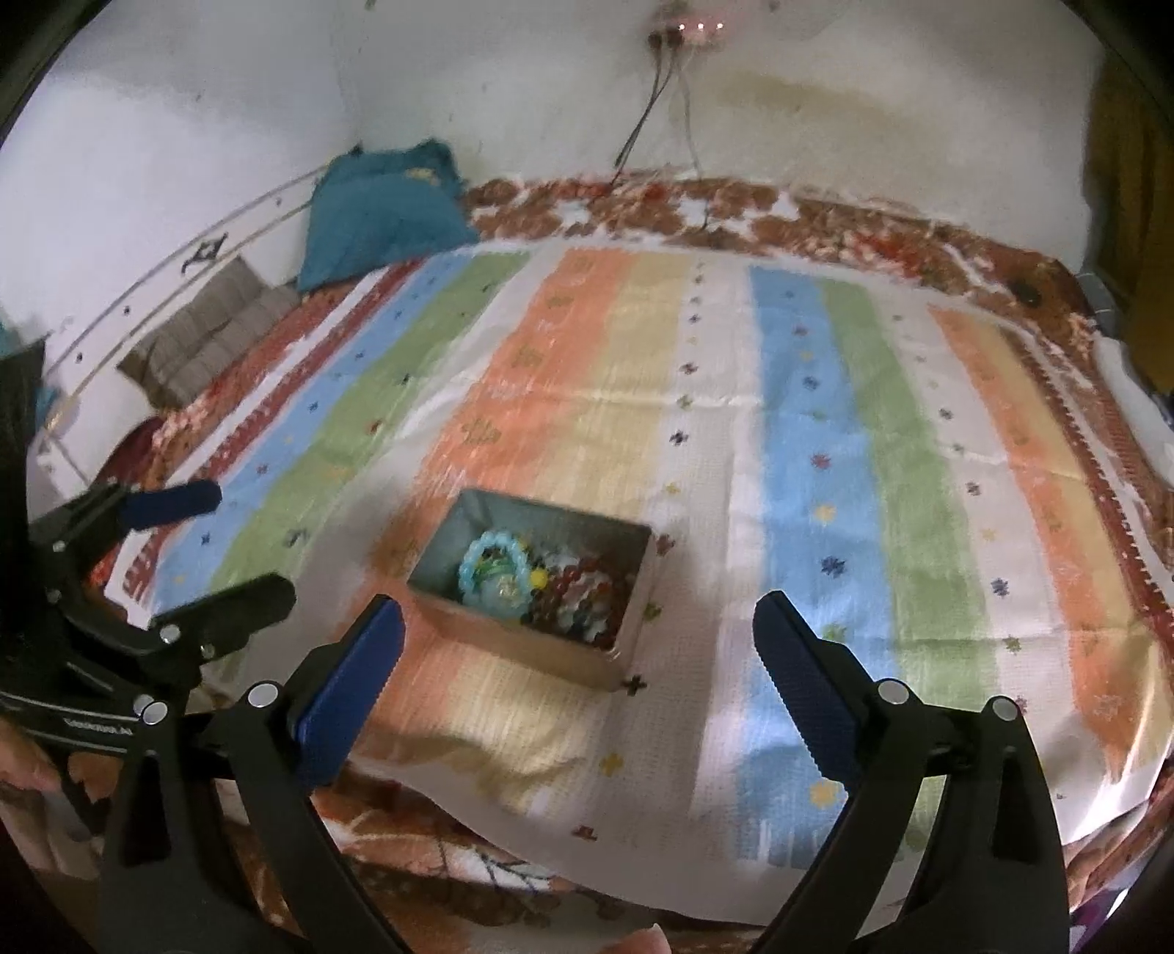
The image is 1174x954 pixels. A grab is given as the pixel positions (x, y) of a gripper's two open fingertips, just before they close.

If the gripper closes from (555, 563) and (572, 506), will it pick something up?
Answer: Yes

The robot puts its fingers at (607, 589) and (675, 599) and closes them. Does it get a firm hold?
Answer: Yes

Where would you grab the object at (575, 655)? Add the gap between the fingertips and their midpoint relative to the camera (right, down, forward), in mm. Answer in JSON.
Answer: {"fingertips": [[535, 690], [556, 617]], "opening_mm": 49, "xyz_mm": [-24, 104, 257]}

